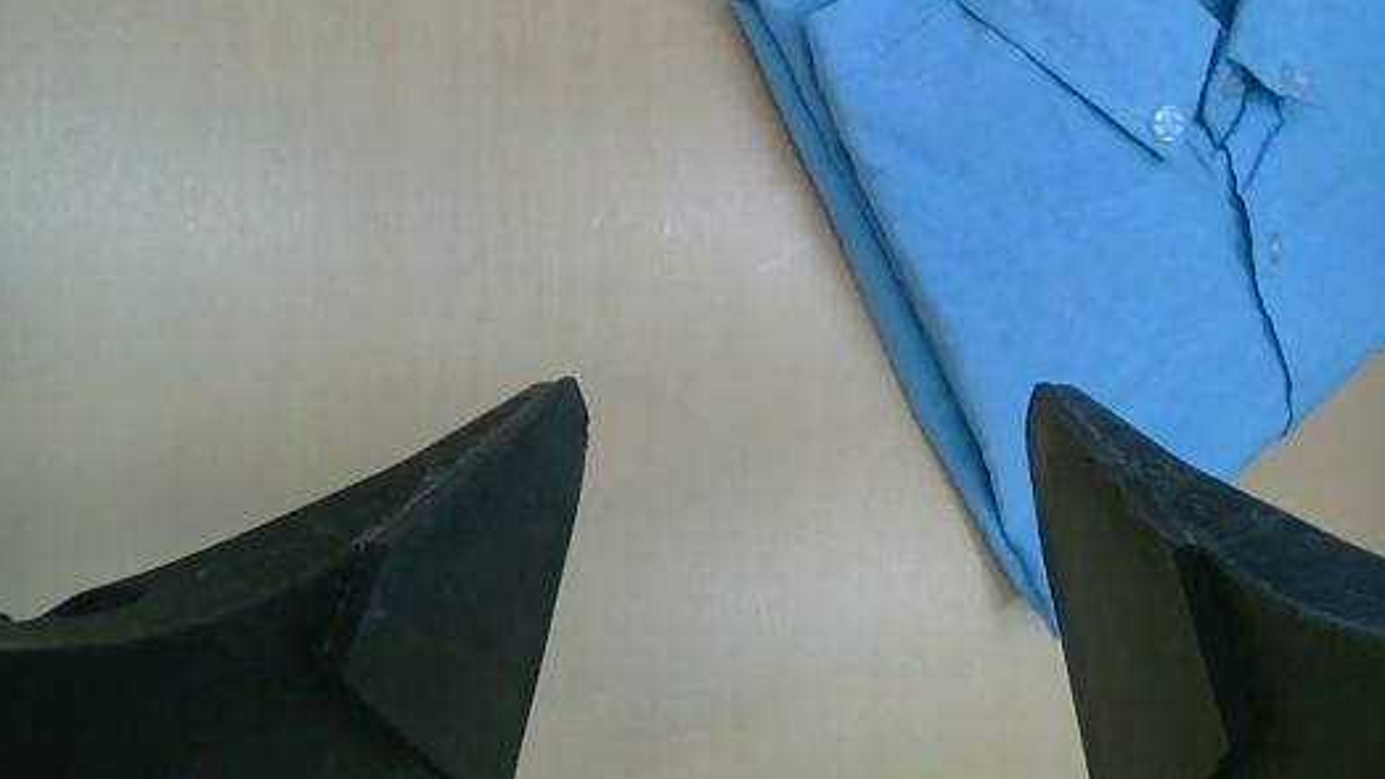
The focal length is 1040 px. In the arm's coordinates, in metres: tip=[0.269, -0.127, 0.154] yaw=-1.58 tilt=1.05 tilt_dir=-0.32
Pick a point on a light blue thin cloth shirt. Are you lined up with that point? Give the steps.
Light blue thin cloth shirt: pixel (1129, 157)
Spot straight below the gripper: (568, 391)
Error right in the picture ≈ 0.165 m
Error up in the picture ≈ 0.073 m
Picture right, in the arm's axes = (cos(yaw), sin(yaw)) = (cos(-1.58), sin(-1.58)) = (-0.009, -1.000)
Picture up, in the arm's axes = (-sin(yaw), cos(yaw)) = (1.000, -0.009)
Move = error right * picture right + error up * picture up = 0.165 * (-0.009, -1.000) + 0.073 * (1.000, -0.009) = (0.072, -0.166) m
Goal = tip + move = (0.269, -0.127) + (0.072, -0.166) = (0.341, -0.293) m
Length of the move = sqrt(0.072^2 + (-0.166)^2) = 0.181 m
Lined up (within 0.02 m)? 0.181 >= 0.02, so no
